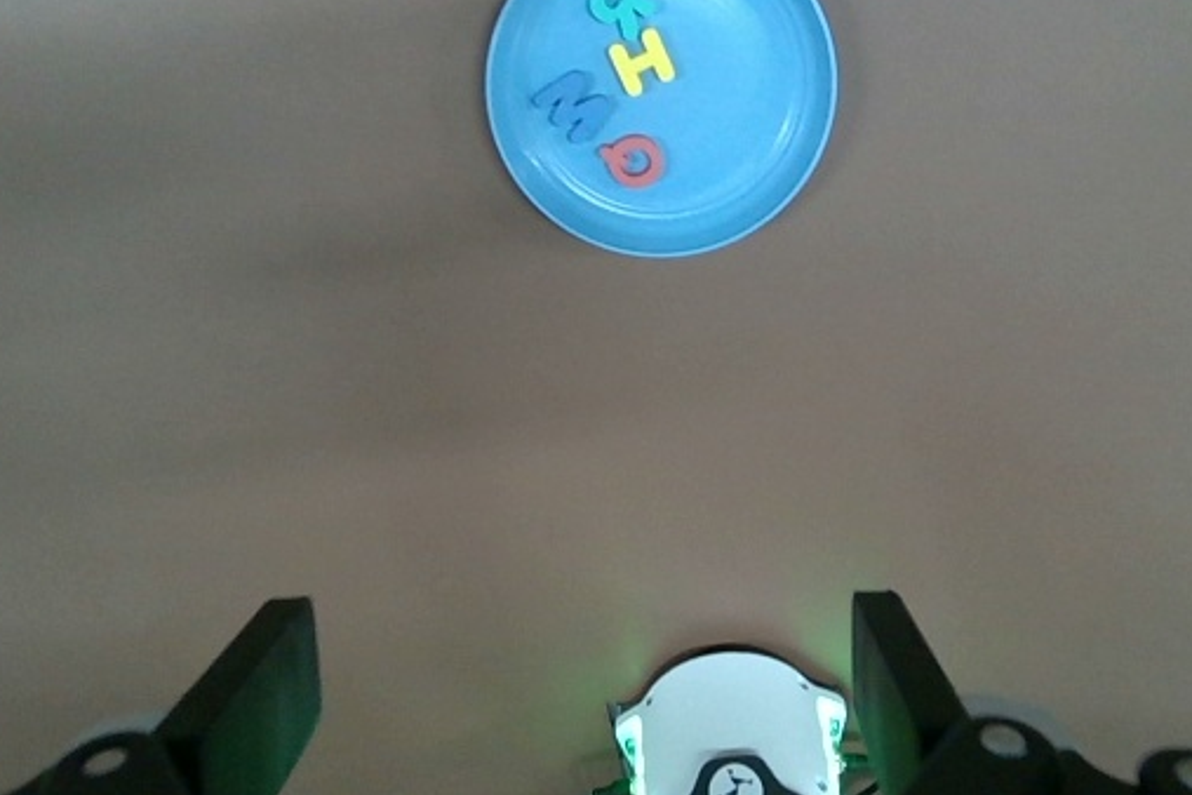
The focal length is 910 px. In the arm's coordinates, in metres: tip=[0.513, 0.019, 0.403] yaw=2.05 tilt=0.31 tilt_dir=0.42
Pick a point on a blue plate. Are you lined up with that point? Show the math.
Blue plate: pixel (659, 69)
Where the gripper would land: (632, 95)
Gap right in the picture ≈ 0.015 m
Gap up in the picture ≈ 0.015 m
Picture right, in the arm's axes = (cos(yaw), sin(yaw)) = (cos(2.05), sin(2.05)) = (-0.461, 0.887)
Picture up, in the arm's axes = (-sin(yaw), cos(yaw)) = (-0.887, -0.461)
Move = gap right * picture right + gap up * picture up = 0.015 * (-0.461, 0.887) + 0.015 * (-0.887, -0.461) = (-0.020, 0.006) m
Goal = tip + move = (0.513, 0.019) + (-0.020, 0.006) = (0.493, 0.025) m
Length of the move = sqrt((-0.020)^2 + 0.006^2) = 0.021 m
Lined up (within 0.02 m)? 0.021 >= 0.02, so no
